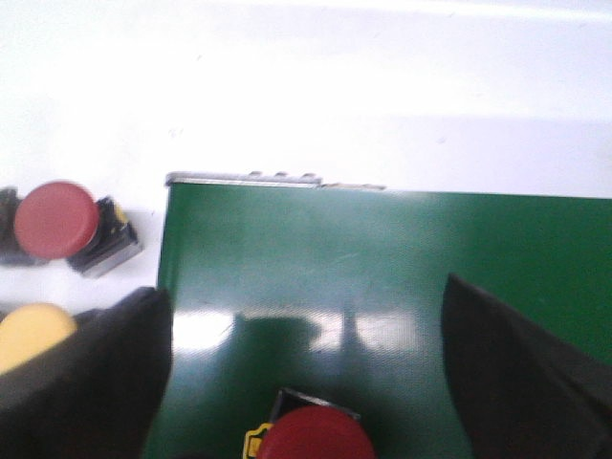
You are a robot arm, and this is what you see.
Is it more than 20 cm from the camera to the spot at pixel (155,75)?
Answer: yes
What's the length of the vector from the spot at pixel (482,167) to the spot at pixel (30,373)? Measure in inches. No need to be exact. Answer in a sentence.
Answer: The spot at pixel (482,167) and the spot at pixel (30,373) are 12 in apart.
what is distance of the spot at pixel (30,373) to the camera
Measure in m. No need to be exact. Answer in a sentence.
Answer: From where the picture was taken, the spot at pixel (30,373) is about 0.07 m away.
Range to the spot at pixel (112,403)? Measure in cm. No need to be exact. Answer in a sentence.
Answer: Looking through the camera, the spot at pixel (112,403) is about 8 cm away.
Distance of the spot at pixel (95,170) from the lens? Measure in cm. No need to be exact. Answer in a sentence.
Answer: The estimated depth of the spot at pixel (95,170) from the camera is 31 cm.
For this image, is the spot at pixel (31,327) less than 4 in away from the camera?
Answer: no
